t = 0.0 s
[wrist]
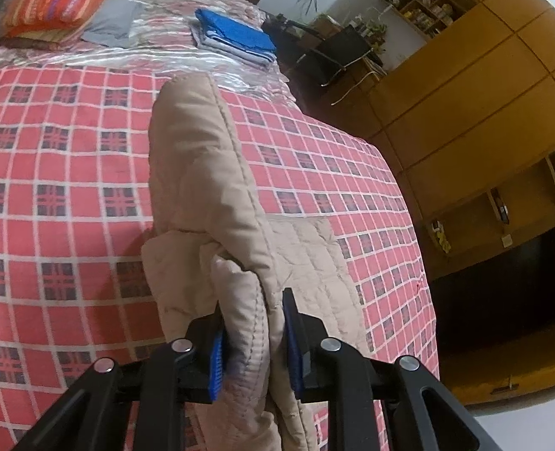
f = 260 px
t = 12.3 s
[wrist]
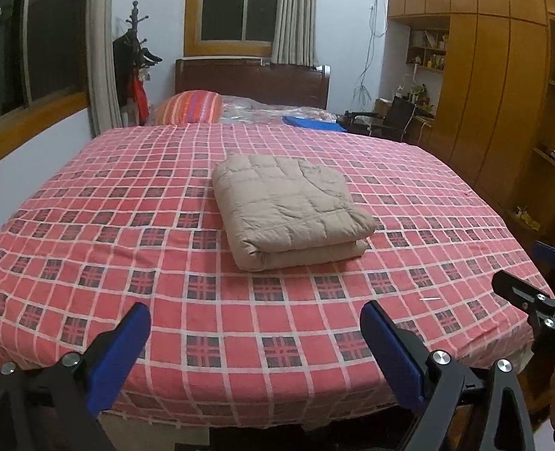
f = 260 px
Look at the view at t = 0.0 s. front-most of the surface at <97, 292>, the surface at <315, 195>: the surface at <97, 292>
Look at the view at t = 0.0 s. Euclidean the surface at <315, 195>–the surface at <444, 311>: 215.2 centimeters
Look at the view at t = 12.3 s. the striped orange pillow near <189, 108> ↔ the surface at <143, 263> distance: 139.1 centimeters
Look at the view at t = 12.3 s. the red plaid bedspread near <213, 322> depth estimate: 27.6 centimeters
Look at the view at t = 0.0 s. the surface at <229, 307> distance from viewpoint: 9.3 centimeters
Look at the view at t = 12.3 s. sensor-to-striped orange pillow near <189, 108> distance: 143.0 centimeters
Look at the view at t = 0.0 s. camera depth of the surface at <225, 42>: 106.9 centimeters
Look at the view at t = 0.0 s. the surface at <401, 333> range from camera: 52.4 centimeters
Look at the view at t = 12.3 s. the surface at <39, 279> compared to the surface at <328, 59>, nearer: the surface at <39, 279>
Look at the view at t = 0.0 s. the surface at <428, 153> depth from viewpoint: 144.3 centimeters
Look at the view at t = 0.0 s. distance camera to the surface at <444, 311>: 189.5 centimeters
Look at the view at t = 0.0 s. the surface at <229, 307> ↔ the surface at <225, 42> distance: 139.2 centimeters
